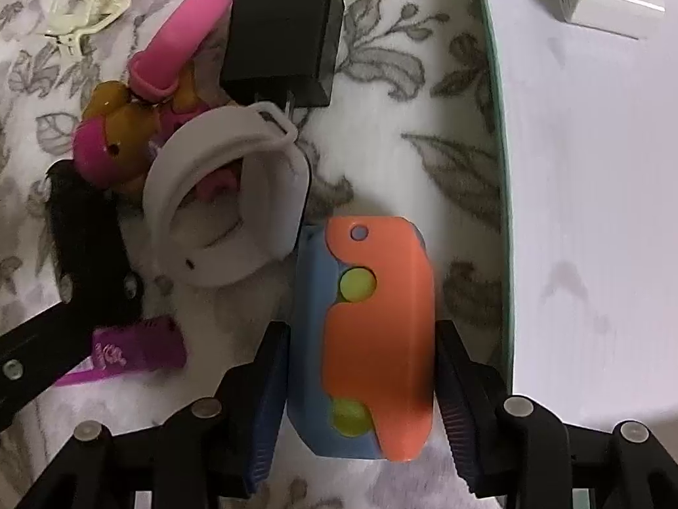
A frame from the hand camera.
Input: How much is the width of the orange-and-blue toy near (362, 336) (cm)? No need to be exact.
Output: 4 centimetres
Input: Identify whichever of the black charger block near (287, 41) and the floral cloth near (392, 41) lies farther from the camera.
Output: The floral cloth
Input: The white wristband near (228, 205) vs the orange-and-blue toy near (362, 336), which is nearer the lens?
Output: The orange-and-blue toy
